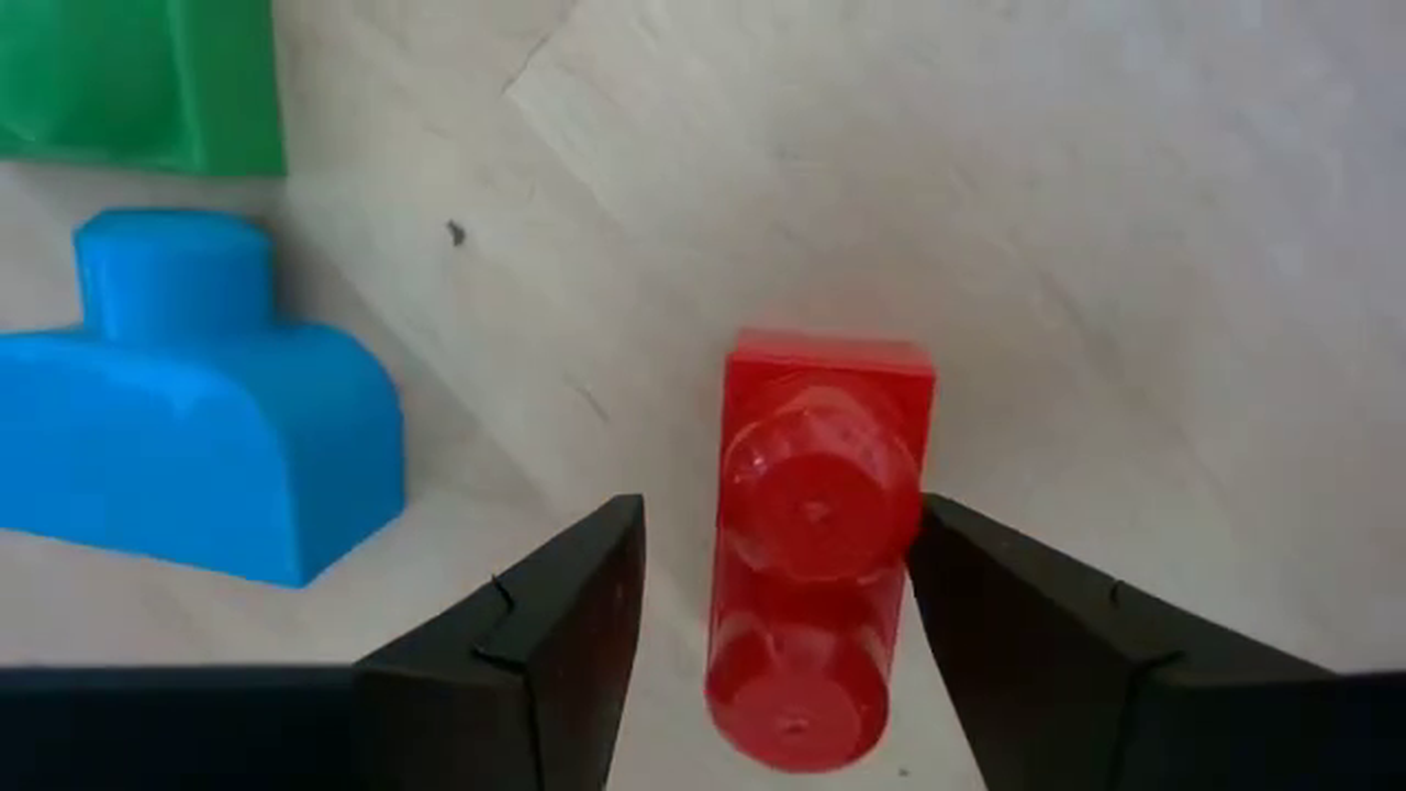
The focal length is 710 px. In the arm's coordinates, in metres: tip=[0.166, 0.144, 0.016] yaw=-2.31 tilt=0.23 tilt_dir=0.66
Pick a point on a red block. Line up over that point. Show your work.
Red block: pixel (818, 548)
Where the gripper would land: (774, 521)
Gap right in the image ~ 0.008 m
Gap up in the image ~ 0.007 m (measured in the arm's xy plane; from this camera angle, the point appears below the landing spot)
Image right, in the arm's axes = (cos(yaw), sin(yaw)) = (cos(-2.31), sin(-2.31)) = (-0.674, -0.739)
Image up, in the arm's axes = (-sin(yaw), cos(yaw)) = (0.739, -0.674)
Move = gap right * image right + gap up * image up = 0.008 * (-0.674, -0.739) + 0.007 * (0.739, -0.674) = (0.000, -0.011) m
Goal = tip + move = (0.166, 0.144) + (0.000, -0.011) = (0.166, 0.133) m
Length of the move = sqrt(0.000**2 + (-0.011)**2) = 0.011 m
Lined up already (within 0.02 m)? 0.011 < 0.02, so yes
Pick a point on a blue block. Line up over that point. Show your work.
Blue block: pixel (198, 449)
Where the gripper would land: (774, 521)
Gap right in the image ~ -0.087 m
Gap up in the image ~ 0.010 m
Image right, in the arm's axes = (cos(yaw), sin(yaw)) = (cos(-2.31), sin(-2.31)) = (-0.674, -0.739)
Image up, in the arm's axes = (-sin(yaw), cos(yaw)) = (0.739, -0.674)
Move = gap right * image right + gap up * image up = -0.087 * (-0.674, -0.739) + 0.010 * (0.739, -0.674) = (0.066, 0.058) m
Goal = tip + move = (0.166, 0.144) + (0.066, 0.058) = (0.232, 0.202) m
Length of the move = sqrt(0.066**2 + 0.058**2) = 0.088 m
Lined up already (within 0.02 m)? 0.088 >= 0.02, so no
